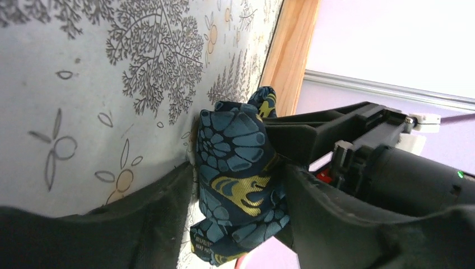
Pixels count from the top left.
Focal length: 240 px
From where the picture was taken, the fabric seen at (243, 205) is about 5.6 inches away.
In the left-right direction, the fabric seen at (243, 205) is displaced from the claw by 0.1 inches right.
